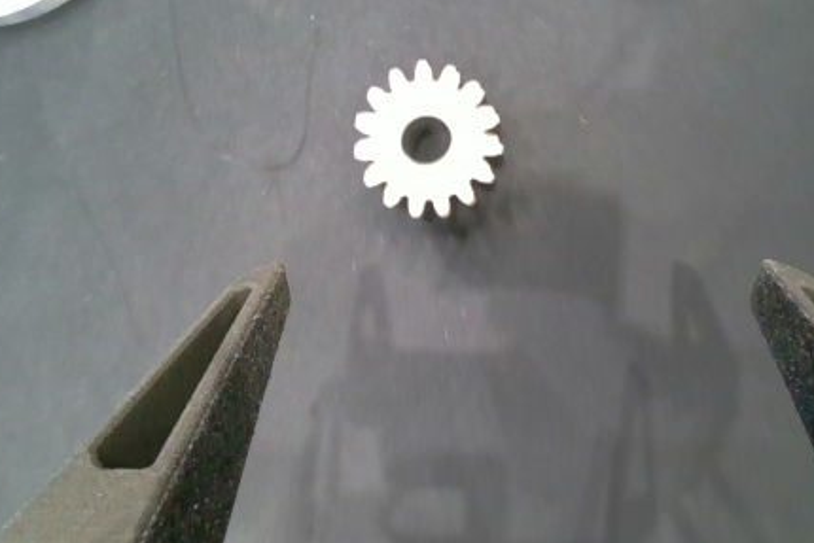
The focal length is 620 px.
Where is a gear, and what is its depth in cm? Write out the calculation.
Location: (428, 125)
Opposite edges: (362, 139), (498, 139)
Span in pixels = 498 - 362 = 136 px
True span ~ 3.9 cm
Distance from the camera = focal length * true span / span in pixels = 620 * 3.9 / 136 = 17.8 cm
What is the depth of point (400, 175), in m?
0.176
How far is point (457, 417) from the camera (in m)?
0.212
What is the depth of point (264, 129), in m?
0.202
